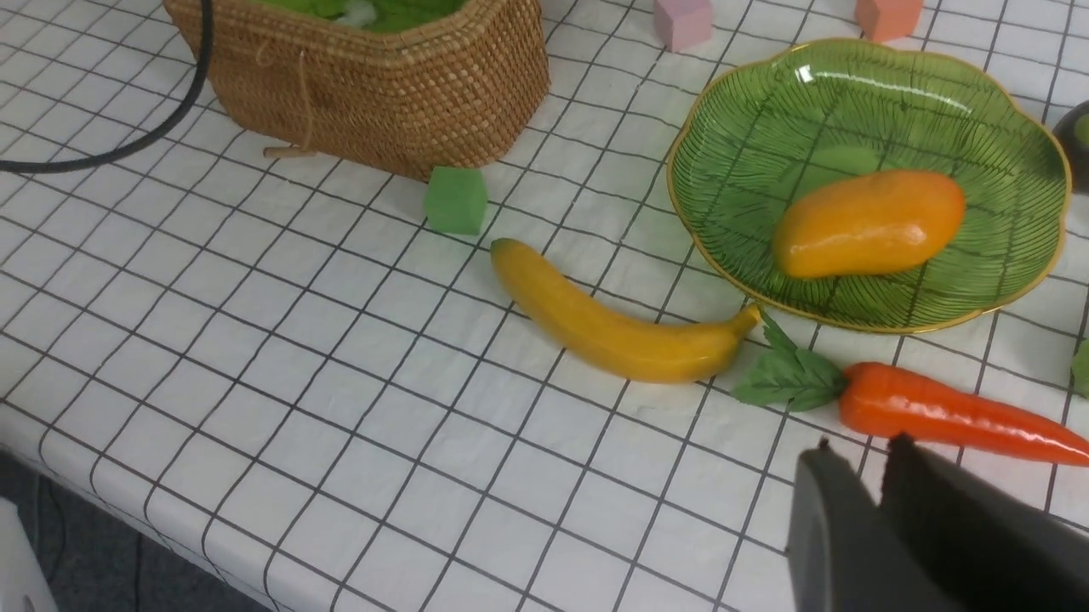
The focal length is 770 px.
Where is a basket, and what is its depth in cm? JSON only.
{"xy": [413, 100], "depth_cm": 52.0}
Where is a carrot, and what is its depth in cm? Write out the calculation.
Position in the image: (894, 402)
Edges: (757, 359), (1033, 460)
Span in pixels = sqrt((1033 - 757)^2 + (460 - 359)^2) = 294 px
True span: about 15.9 cm
Distance = focal length * true span / span in pixels = 770 * 15.9 / 294 = 41.6 cm
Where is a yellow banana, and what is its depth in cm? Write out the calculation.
Position in the image: (648, 351)
Edges: (507, 291), (735, 353)
Span in pixels = sqrt((735 - 507)^2 + (353 - 291)^2) = 236 px
True span: about 15.4 cm
Distance = focal length * true span / span in pixels = 770 * 15.4 / 236 = 50.2 cm
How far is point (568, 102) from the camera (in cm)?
63.2
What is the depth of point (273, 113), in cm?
60.8
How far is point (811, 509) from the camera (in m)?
0.097
